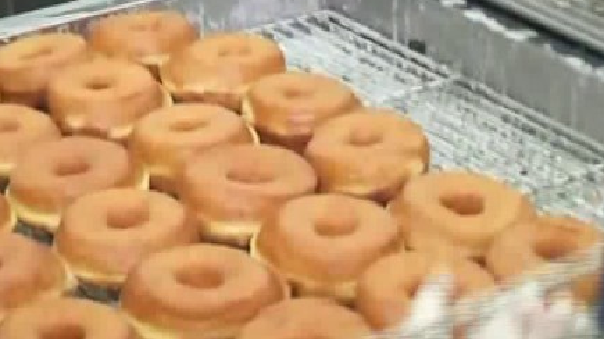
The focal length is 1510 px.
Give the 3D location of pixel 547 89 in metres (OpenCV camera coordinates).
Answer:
(0.24, -0.08, 1.47)

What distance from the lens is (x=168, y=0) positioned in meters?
1.67

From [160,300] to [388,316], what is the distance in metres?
0.17

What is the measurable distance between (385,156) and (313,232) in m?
0.16

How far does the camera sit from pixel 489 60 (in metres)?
1.53

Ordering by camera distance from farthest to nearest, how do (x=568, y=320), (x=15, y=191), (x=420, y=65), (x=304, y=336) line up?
1. (x=420, y=65)
2. (x=15, y=191)
3. (x=304, y=336)
4. (x=568, y=320)

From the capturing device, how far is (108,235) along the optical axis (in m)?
1.24

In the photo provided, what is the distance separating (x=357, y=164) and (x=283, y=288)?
7.7 inches

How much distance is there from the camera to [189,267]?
3.95ft

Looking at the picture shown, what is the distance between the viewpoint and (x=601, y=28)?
1473 mm

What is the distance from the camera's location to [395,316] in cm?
114

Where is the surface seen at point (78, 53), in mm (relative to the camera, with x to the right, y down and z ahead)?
(-230, -119, 1558)

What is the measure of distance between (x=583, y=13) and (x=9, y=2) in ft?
2.84

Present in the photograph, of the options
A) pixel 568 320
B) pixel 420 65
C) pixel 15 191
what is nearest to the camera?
pixel 568 320

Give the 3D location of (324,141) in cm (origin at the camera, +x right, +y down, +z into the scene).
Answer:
(2, -3, 140)

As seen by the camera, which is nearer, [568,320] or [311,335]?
[568,320]

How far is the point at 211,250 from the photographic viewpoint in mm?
1222

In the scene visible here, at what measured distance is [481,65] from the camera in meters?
1.54

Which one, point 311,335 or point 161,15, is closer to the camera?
point 311,335

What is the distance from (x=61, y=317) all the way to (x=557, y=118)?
559 millimetres

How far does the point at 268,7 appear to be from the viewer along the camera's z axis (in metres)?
1.69

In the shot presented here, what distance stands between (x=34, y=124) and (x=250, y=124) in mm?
210

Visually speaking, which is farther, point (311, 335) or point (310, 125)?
point (310, 125)
